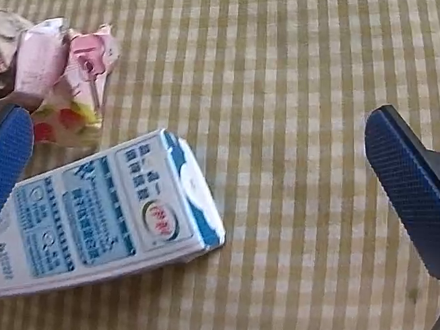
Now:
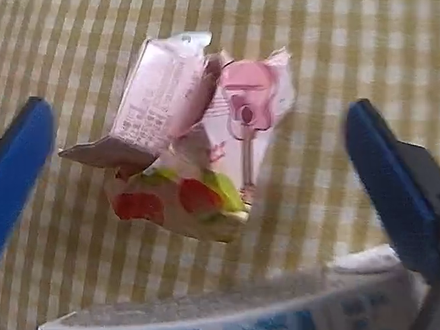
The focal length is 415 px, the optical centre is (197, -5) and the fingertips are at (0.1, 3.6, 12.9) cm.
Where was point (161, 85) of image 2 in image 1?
[37, 55]
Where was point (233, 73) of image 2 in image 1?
[77, 43]
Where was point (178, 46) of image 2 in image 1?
[44, 29]
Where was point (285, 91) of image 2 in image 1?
[111, 50]
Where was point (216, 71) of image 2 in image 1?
[68, 42]
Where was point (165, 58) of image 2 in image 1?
[37, 38]
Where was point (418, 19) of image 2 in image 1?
out of view
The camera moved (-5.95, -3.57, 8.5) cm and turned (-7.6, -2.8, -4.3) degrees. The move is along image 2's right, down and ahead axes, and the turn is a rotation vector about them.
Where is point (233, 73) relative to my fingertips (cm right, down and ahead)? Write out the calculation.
Same point in image 1: (77, 43)
Lens distortion: small
Corrected for the turn = (77, 43) rotated by (7.6, 2.8, 4.3) degrees = (98, -21)
Shift in x = 98 − 233 = -135 px
Pixels from centre = 98 − 197 = -99 px
Depth = (focal length × move right − pixels from centre × move ahead) ÷ shift = (415 × (-5.95) − (-99) × 8.5) ÷ (-135) = (-2469.25 − (-841.5)) ÷ (-135) = -1627.75 ÷ (-135) = 12.1 cm
Right of the camera = (x − centre x) × depth ÷ focal length = (233 − 197) × 12.1 ÷ 415 = 1.0 cm
Down from the camera = (y − centre y) × depth ÷ focal length = (73 − (-5)) × 12.1 ÷ 415 = 2.3 cm
From the fingertips = (right, down, depth) − fingertips = (1.0, 2.3, 12.1) − (0.1, 3.6, 12.9) = (0.9, -1.3, -0.8) cm
Would closing now pinch that exact spot? maybe
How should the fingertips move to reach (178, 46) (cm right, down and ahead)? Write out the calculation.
Same point in image 1: (44, 29)
Lens distortion: too large to triangulate
Depth by eye ≈ 12.0 cm
Right of the camera = (x − centre x) × depth ÷ focal length = (178 − 197) × 12.0 ÷ 415 = -0.5 cm
Down from the camera = (y − centre y) × depth ÷ focal length = (46 − (-5)) × 12.0 ÷ 415 = 1.5 cm
From the fingertips = (right, down, depth) − fingertips = (-0.5, 1.5, 12.0) − (0.1, 3.6, 12.9) = (-0.6, -2.1, -0.9) cm
Would closing now pinch that exact spot? no
